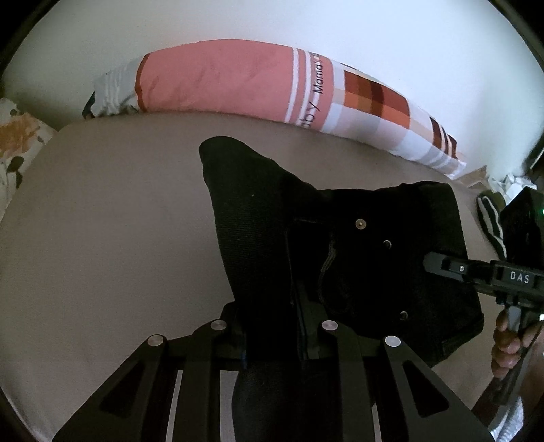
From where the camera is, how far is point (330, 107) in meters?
0.327

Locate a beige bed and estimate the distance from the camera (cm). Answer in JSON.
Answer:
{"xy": [102, 221], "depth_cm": 18.8}

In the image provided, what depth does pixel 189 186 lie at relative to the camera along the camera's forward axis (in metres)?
0.245

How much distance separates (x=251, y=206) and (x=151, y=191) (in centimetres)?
19.1

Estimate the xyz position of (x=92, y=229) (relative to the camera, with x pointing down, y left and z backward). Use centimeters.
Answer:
(-0.1, 21.2, -17.9)

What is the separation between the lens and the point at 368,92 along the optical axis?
312 mm

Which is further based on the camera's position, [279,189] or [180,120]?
[180,120]

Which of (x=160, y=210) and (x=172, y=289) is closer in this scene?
(x=172, y=289)

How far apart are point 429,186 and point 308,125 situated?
0.920ft

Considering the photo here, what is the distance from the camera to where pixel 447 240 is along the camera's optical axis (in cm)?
13.7

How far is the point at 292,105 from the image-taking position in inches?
12.89

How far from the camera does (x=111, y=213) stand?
0.197m

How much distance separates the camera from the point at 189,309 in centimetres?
17.1

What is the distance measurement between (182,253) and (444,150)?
65.2 centimetres

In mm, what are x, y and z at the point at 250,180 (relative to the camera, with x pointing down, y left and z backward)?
(-27, 12, -111)

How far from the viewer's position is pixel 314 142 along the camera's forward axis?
1.205 ft

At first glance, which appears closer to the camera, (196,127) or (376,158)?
(196,127)

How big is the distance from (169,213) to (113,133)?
9.45 inches
